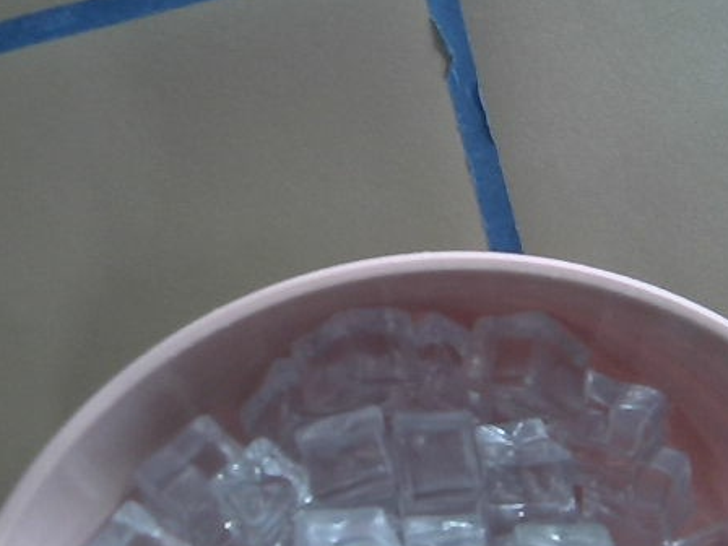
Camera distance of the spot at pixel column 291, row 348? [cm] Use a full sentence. The estimated depth of the spot at pixel column 291, row 348 from the camera is 19.4 centimeters.
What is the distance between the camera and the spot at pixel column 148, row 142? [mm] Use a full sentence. From the viewpoint of this photo, the spot at pixel column 148, row 142 is 240 millimeters away.
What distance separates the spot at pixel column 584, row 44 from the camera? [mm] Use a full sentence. The spot at pixel column 584, row 44 is at a depth of 237 millimeters.
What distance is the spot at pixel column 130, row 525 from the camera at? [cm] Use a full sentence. The distance between the lens and the spot at pixel column 130, row 525 is 18.9 centimeters.
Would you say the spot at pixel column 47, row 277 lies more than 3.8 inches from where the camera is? yes
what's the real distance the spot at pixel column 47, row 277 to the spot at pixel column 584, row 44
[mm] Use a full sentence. The vector from the spot at pixel column 47, row 277 to the spot at pixel column 584, row 44 has a length of 188 millimeters.
